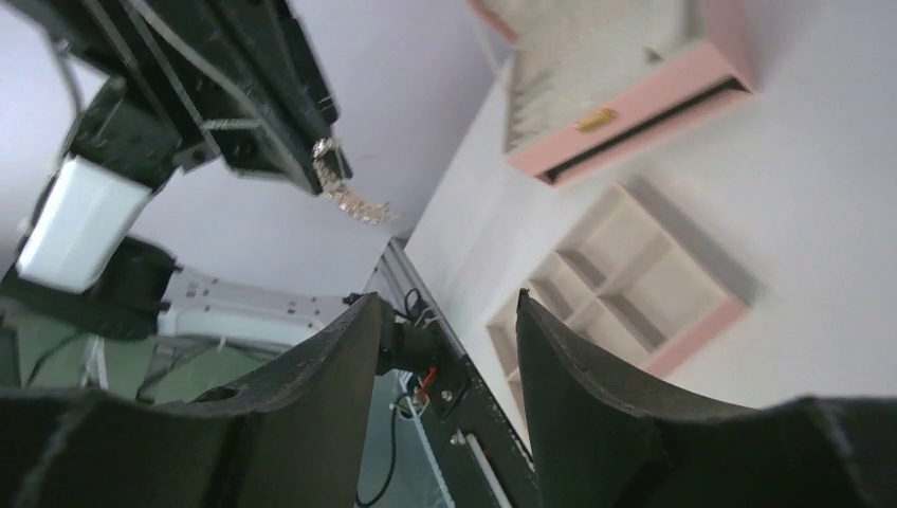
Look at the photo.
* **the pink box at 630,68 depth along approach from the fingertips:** 30 centimeters
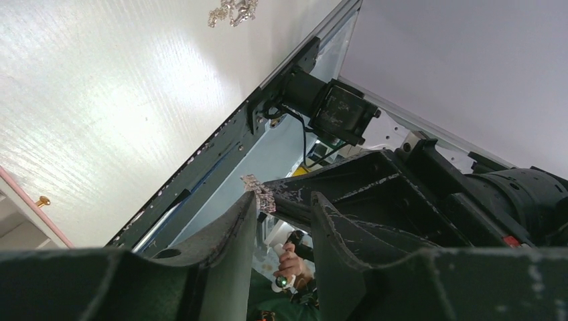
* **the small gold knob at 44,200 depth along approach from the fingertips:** 2 centimeters
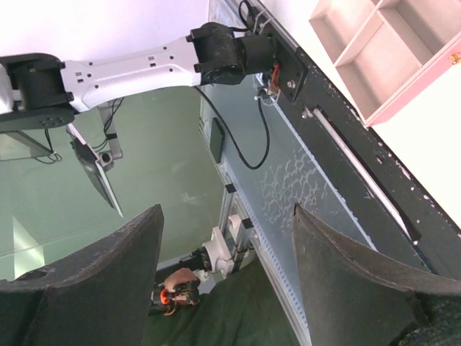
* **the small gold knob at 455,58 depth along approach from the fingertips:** 16 centimeters
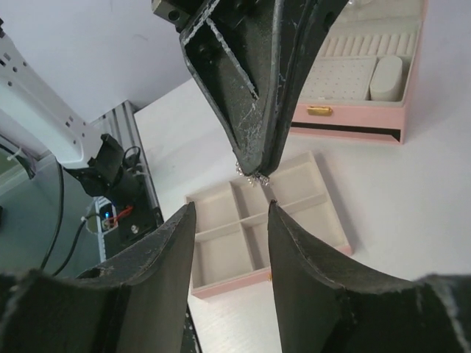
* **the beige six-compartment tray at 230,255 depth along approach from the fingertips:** 12 centimeters
